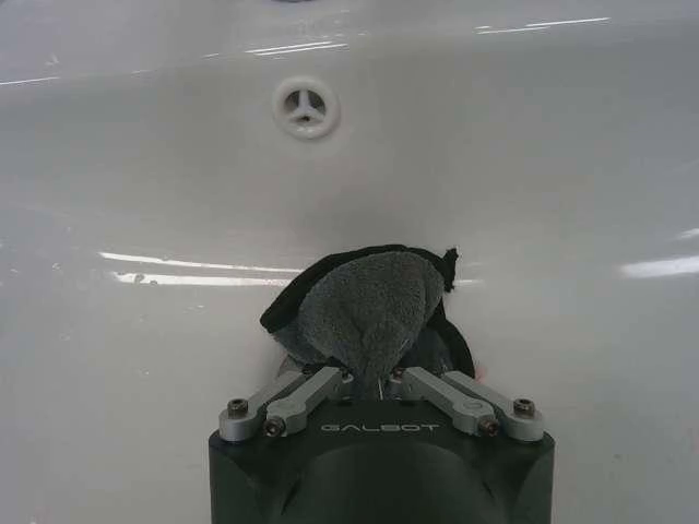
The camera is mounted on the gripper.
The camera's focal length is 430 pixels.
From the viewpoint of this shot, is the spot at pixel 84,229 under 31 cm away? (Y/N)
Y

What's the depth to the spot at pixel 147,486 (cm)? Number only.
22.4

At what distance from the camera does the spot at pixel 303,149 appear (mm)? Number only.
206

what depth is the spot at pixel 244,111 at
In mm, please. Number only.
199

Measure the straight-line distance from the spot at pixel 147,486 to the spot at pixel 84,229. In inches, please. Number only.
5.7

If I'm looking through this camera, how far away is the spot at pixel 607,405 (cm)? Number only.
21.0

